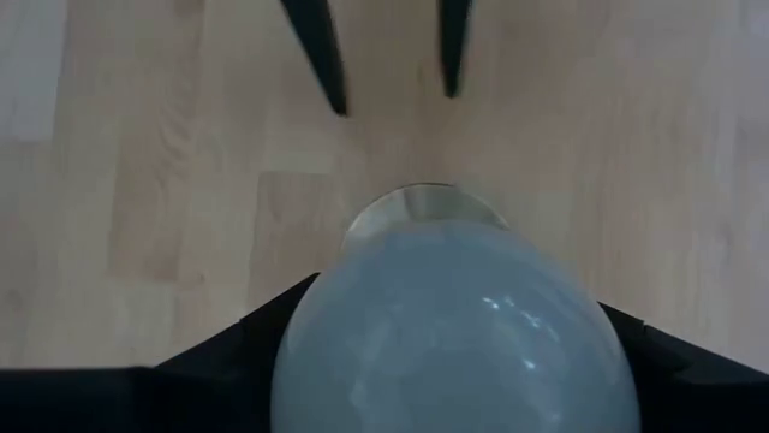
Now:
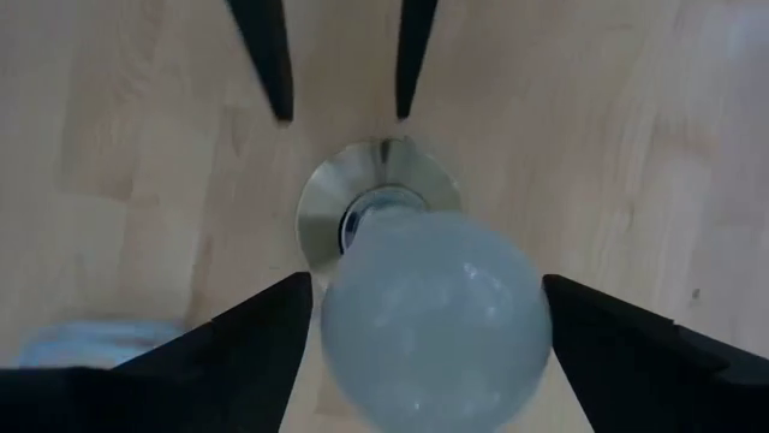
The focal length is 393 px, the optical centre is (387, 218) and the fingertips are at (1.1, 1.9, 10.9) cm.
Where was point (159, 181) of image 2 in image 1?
[202, 259]
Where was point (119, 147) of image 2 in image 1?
[162, 228]
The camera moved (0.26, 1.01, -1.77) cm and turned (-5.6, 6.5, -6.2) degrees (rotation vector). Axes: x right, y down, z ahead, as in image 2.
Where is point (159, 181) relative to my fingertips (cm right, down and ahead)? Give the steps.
In image 1: (202, 259)
Lens distortion: small, but there's too little parallax to triangulate reliably
Depth ≈ 22.7 cm
Right of the camera = (x - centre x) · depth / focal length = (159 - 387) · 22.7 / 393 = -13.2 cm
Down from the camera = (y - centre y) · depth / focal length = (181 - 218) · 22.7 / 393 = -2.1 cm
Offset = (right, down, depth) - fingertips = (-13.2, -2.1, 22.7) - (1.1, 1.9, 10.9) = (-14.3, -4.0, 11.8) cm
Is that point where the fingertips would close? no
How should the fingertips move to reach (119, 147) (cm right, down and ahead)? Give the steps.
In image 1: (162, 228)
Lens distortion: small, but there's too little parallax to triangulate reliably
Depth ≈ 22.5 cm
Right of the camera ≈ -15.6 cm
Down from the camera ≈ -4.1 cm
Offset = (right, down, depth) - fingertips = (-15.6, -4.1, 22.5) - (1.1, 1.9, 10.9) = (-16.7, -6.0, 11.6) cm
Is that point where the fingertips would close? no
